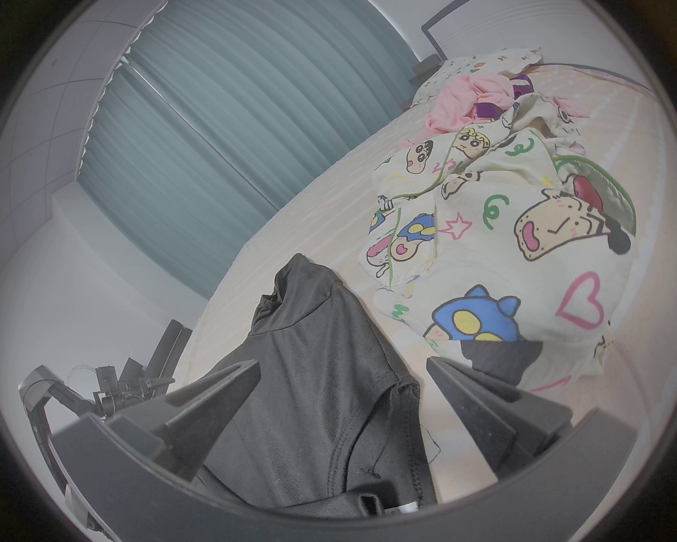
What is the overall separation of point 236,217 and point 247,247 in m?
0.63

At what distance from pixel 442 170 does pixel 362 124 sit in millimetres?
1449

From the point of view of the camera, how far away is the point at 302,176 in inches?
54.02

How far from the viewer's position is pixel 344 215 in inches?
13.81

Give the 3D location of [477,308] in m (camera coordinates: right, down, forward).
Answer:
(0.066, 0.018, 0.074)

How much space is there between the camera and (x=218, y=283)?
206.3 centimetres

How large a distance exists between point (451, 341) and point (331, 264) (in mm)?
204

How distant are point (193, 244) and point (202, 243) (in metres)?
0.13

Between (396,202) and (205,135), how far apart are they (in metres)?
1.72

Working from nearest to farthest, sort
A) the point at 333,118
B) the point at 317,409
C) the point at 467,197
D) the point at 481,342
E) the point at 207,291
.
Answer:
the point at 481,342 < the point at 467,197 < the point at 317,409 < the point at 333,118 < the point at 207,291

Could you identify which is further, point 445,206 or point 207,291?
point 207,291

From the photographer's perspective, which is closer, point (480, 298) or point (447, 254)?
point (480, 298)

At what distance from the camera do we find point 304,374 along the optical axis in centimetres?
15.9

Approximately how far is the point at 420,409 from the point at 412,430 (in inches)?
0.55

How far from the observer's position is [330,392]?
125 mm

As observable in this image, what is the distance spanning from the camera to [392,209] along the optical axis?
0.18m

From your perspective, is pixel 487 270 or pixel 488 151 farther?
pixel 488 151

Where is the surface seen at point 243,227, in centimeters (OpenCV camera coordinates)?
(-91.9, -42.2, 162.2)

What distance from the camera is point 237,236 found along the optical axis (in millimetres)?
1677

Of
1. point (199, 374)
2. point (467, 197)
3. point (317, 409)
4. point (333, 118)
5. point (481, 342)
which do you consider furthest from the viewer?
point (333, 118)

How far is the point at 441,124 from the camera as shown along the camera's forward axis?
0.18 meters

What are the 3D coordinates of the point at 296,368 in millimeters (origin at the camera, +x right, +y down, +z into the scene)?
(-42, 99, 170)

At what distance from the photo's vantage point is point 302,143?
1.21 m
